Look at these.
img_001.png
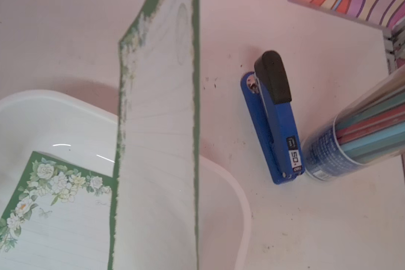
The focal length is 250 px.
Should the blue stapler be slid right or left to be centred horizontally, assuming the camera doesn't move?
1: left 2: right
1: left
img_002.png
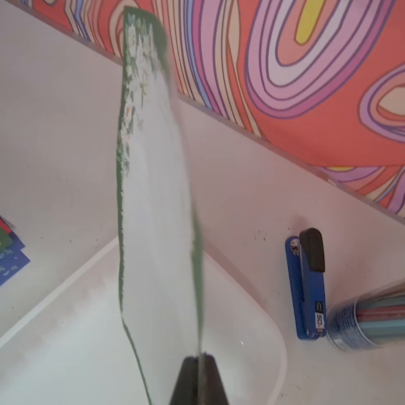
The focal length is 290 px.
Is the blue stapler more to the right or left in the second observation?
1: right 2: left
1: right
